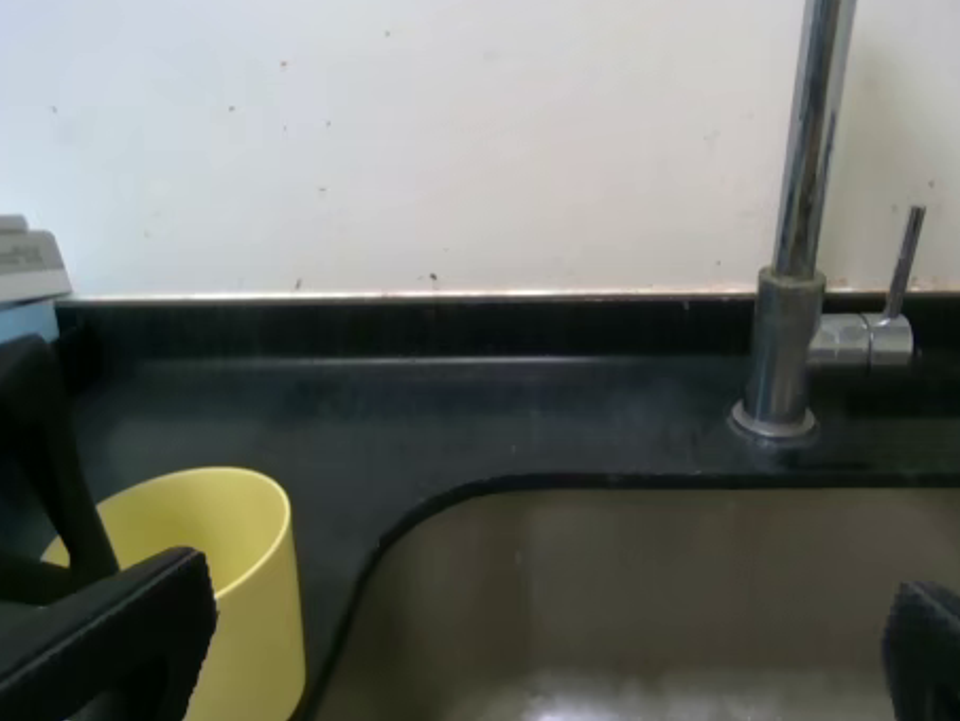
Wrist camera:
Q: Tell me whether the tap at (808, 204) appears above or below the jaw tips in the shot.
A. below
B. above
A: B
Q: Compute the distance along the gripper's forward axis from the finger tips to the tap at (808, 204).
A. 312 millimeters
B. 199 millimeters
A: A
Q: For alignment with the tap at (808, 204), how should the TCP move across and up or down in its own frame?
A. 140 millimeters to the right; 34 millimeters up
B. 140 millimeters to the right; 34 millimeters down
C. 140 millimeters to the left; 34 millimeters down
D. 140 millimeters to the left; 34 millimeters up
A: B
